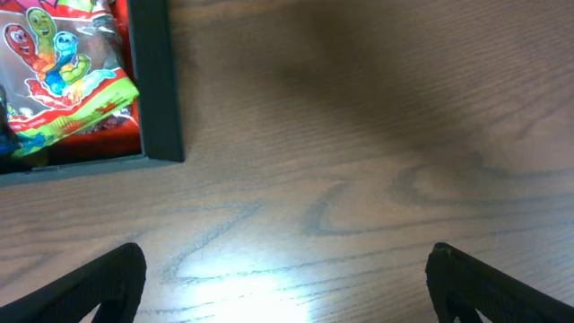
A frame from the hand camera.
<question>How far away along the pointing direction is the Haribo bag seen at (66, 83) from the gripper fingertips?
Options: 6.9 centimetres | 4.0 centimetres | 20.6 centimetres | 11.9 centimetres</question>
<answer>11.9 centimetres</answer>
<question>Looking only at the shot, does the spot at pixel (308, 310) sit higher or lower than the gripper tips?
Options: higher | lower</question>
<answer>lower</answer>
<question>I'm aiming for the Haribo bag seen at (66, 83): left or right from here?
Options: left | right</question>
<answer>left</answer>
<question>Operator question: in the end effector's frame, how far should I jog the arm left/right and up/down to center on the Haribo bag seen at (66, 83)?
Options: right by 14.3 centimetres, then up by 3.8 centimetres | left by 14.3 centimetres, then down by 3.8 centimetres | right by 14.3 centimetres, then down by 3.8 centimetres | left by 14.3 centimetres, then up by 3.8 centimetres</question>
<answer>left by 14.3 centimetres, then up by 3.8 centimetres</answer>
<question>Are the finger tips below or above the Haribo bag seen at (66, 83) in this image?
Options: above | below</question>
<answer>below</answer>
